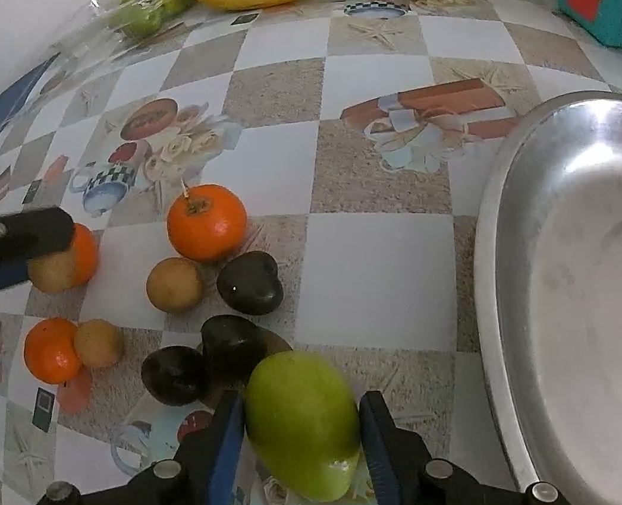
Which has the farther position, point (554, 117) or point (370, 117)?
point (370, 117)

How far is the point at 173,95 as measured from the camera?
24.3 cm

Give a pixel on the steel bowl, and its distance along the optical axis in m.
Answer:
(496, 233), 0.113 m

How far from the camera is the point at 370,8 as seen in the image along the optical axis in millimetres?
243

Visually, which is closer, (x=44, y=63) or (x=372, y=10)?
(x=372, y=10)

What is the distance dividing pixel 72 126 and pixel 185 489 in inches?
13.24

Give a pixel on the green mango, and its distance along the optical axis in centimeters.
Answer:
(303,423), 9.8 centimeters

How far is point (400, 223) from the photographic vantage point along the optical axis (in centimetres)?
15.8

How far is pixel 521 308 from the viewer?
0.12 metres

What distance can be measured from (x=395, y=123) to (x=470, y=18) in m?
0.14

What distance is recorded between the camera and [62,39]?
304 millimetres

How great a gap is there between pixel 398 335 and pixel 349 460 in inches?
2.15

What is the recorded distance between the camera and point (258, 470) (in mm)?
123

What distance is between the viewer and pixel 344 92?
0.656 feet

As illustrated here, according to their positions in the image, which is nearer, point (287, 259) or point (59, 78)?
point (287, 259)

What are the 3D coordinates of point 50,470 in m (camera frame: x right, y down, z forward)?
(-0.149, 0.118, 0.140)

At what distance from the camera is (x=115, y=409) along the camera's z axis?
14.8 cm

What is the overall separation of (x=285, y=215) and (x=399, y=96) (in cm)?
9.7

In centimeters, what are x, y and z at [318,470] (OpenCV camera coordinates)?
(0.3, 6.5, 9.6)
